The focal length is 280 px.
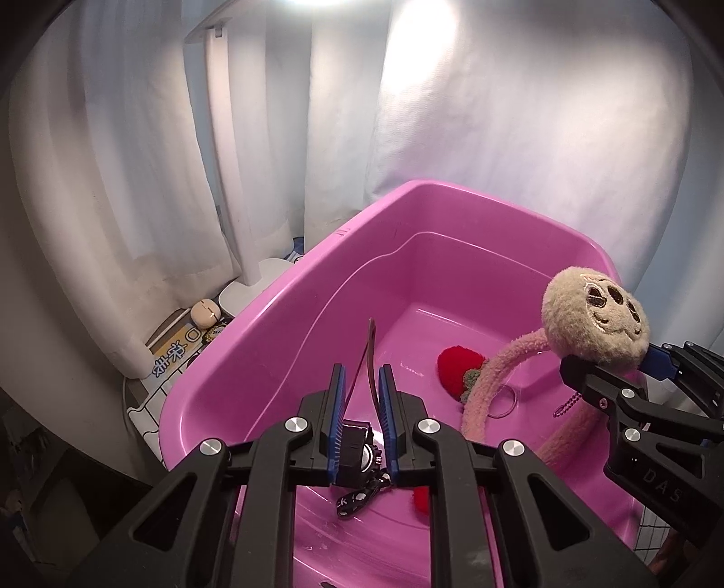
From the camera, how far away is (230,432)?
14.0 cm

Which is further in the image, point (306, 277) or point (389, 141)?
point (389, 141)

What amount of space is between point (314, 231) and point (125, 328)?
33.5 centimetres

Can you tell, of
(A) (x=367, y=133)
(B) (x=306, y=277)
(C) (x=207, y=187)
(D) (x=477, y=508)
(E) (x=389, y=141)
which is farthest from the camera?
(A) (x=367, y=133)

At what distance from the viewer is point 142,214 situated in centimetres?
27.4

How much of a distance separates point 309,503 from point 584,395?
25.2 cm

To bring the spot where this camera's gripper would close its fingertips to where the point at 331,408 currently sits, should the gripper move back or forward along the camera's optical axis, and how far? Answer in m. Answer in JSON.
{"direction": "back", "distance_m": 0.042}

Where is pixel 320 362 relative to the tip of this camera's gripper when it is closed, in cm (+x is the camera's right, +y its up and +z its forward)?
(-3.5, -1.6, 9.7)

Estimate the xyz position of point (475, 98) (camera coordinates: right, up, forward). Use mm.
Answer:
(127, 227, 227)

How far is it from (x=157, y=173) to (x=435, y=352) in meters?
0.425

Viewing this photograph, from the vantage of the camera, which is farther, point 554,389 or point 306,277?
point 554,389

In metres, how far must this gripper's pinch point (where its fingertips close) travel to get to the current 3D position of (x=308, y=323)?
0.077

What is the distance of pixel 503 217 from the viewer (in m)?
0.280

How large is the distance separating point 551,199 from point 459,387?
0.854ft

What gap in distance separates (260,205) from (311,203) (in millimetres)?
81

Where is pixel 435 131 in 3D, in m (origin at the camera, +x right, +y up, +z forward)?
(0.080, 0.185, 0.252)

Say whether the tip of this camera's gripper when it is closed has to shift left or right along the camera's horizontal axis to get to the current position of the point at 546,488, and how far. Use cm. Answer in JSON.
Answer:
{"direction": "right", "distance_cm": 4.7}

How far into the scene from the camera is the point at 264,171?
0.357 meters

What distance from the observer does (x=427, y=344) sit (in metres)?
0.363

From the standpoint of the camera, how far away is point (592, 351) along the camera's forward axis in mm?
97

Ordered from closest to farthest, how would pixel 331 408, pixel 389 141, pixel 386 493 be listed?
pixel 331 408, pixel 386 493, pixel 389 141

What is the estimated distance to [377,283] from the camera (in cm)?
28.3

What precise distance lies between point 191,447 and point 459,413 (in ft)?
0.922

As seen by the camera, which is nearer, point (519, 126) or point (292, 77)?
point (519, 126)

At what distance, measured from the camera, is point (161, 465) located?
222mm

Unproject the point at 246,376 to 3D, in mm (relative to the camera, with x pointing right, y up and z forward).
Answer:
(-67, -43, 148)

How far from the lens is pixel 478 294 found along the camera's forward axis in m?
0.351
